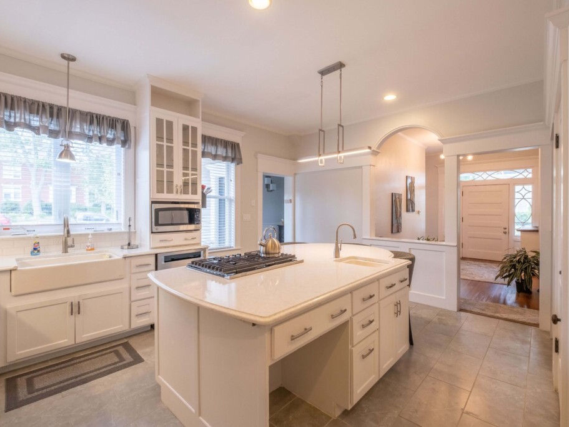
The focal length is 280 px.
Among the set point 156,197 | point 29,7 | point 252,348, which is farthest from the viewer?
point 156,197

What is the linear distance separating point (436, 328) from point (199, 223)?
3.06m

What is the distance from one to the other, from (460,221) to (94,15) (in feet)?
14.2

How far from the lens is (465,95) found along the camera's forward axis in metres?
3.57

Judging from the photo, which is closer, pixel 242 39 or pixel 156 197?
pixel 242 39

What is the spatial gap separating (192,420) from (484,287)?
16.5 ft

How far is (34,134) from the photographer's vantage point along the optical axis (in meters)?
2.83

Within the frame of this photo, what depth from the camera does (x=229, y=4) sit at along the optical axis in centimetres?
203

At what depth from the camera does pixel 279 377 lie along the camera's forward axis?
206cm

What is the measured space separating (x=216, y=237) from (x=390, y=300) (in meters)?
2.99

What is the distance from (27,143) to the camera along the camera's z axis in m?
2.79

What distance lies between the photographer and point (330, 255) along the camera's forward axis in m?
2.60

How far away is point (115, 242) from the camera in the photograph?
130 inches

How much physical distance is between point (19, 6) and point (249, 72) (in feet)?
6.10

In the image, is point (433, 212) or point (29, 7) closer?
point (29, 7)

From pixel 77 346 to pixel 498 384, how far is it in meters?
3.55

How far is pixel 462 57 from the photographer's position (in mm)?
2724

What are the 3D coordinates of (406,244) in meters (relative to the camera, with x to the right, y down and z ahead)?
(1.76, 0.44, 4.03)

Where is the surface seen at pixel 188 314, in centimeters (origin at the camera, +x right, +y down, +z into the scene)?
(-54, 57, 158)

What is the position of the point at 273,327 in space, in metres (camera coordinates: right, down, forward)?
(-0.05, 0.50, 1.23)

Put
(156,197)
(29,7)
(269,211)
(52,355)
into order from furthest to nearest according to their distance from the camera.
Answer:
(269,211) → (156,197) → (52,355) → (29,7)

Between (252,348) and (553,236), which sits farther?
(553,236)

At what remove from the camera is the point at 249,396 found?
4.19 feet
